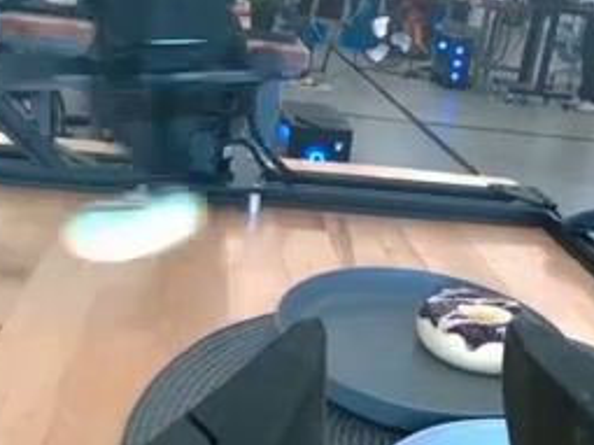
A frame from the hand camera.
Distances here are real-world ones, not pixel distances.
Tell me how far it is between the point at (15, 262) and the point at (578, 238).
roughly 0.505 metres
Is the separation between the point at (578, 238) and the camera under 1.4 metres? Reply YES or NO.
YES
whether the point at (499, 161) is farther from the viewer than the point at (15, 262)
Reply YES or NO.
YES
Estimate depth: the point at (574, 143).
roughly 3.735 metres
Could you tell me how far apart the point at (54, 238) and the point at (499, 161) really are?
roughly 2.817 metres
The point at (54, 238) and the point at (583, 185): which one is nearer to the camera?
the point at (54, 238)
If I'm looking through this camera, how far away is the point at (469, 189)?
roughly 0.810 metres
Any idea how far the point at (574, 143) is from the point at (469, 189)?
roughly 3.184 metres
